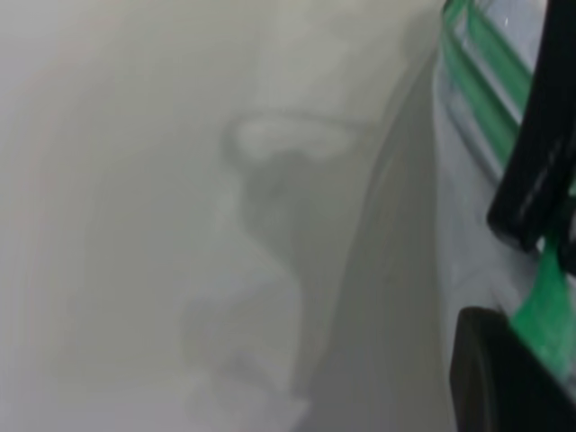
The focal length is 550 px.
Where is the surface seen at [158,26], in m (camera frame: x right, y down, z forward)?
(-0.108, -0.156, 0.443)

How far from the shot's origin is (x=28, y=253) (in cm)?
39.4

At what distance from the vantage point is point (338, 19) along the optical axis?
0.45 m

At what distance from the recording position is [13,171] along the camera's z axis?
1.331 feet

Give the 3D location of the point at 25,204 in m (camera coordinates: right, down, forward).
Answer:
(-0.193, -0.013, 0.401)

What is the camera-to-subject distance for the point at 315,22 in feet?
1.48

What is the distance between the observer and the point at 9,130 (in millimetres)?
412

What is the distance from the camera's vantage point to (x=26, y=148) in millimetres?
410

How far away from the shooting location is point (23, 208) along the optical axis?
401mm

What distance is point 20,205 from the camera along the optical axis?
401mm

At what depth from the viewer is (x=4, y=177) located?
404 millimetres
